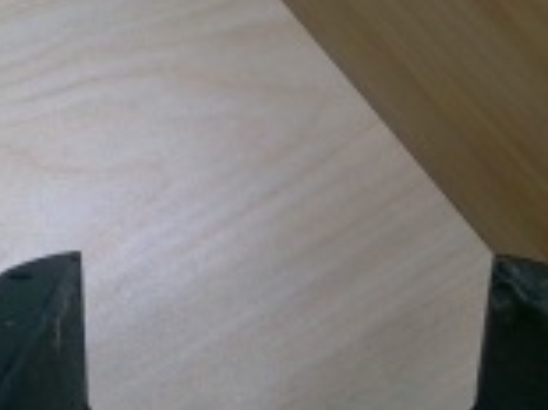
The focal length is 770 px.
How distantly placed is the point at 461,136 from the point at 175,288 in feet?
0.19

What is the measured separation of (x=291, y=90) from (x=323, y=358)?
0.195ft

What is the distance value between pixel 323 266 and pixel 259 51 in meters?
0.05

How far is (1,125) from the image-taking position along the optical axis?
0.15m

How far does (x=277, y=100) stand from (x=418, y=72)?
0.03m

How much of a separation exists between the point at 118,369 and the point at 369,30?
8.1 cm

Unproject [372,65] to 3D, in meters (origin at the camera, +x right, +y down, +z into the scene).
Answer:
(0.019, -0.027, 0.157)

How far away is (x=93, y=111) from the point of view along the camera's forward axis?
0.15 metres

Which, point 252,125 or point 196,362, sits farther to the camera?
point 252,125

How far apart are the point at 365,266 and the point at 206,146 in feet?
0.13

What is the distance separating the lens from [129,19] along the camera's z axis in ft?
0.55

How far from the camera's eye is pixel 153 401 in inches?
4.79

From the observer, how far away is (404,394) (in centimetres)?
12.9

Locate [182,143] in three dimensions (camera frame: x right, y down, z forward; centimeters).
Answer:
(-1.8, -1.2, 15.1)

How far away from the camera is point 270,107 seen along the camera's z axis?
0.522 ft

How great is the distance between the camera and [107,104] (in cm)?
15.3

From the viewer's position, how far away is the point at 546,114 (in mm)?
124

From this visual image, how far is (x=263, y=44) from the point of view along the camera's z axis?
0.552 feet

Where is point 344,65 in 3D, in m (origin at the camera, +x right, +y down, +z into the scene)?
(0.014, -0.029, 0.165)

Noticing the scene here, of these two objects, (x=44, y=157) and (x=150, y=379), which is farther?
(x=44, y=157)
